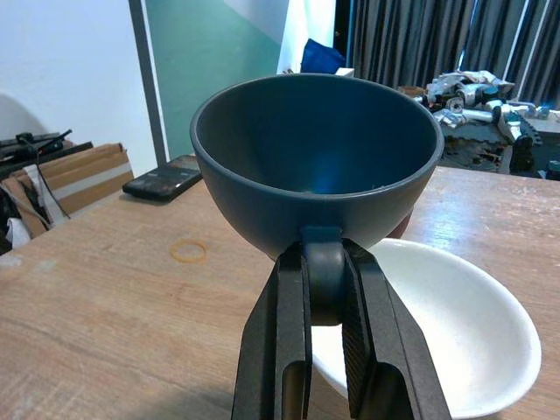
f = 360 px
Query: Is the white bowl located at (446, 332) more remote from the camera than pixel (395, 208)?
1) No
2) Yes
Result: 2
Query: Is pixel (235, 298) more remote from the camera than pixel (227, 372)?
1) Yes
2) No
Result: 1
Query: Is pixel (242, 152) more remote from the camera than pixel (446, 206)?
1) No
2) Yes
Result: 1
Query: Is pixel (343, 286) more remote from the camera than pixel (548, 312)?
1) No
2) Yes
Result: 1
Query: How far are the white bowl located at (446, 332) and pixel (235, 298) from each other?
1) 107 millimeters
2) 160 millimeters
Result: 2
